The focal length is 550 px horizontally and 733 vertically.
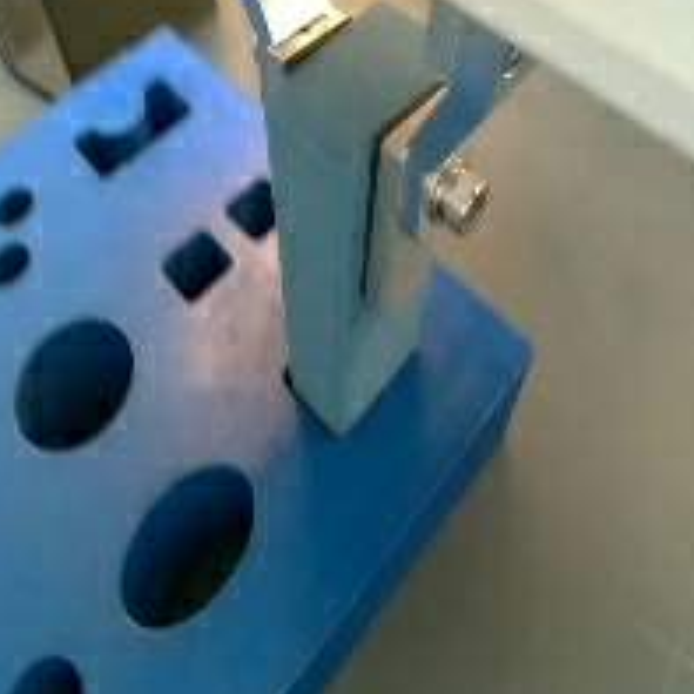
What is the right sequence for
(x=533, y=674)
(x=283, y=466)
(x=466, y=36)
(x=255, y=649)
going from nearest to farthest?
(x=466, y=36) < (x=255, y=649) < (x=283, y=466) < (x=533, y=674)

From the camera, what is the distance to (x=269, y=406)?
0.188 m

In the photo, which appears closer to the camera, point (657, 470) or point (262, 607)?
point (262, 607)

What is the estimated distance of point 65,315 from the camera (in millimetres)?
205

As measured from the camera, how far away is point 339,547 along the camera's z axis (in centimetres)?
16.7

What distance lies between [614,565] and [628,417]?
5.2cm

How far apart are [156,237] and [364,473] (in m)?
0.115

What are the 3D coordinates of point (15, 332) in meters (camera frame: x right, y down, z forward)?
(-0.126, -0.004, 0.201)

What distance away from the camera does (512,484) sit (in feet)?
0.757

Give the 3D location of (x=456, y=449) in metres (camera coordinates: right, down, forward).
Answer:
(0.035, 0.025, 0.182)

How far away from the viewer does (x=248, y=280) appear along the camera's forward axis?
21.3 cm

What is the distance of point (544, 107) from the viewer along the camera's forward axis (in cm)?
33.7

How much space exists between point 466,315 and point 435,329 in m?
0.013

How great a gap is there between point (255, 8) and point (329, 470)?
0.104 m

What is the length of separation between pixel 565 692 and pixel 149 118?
10.15 inches

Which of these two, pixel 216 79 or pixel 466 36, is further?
pixel 216 79

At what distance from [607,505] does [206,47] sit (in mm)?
315

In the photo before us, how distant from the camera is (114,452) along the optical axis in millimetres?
180

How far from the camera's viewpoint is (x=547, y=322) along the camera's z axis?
0.876 feet

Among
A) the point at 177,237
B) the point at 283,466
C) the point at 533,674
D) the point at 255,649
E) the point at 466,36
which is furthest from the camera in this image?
the point at 177,237

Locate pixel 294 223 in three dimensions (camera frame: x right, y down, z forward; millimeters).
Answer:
(-14, -24, 141)

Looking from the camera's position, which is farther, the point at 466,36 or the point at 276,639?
the point at 276,639

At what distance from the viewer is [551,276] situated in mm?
279
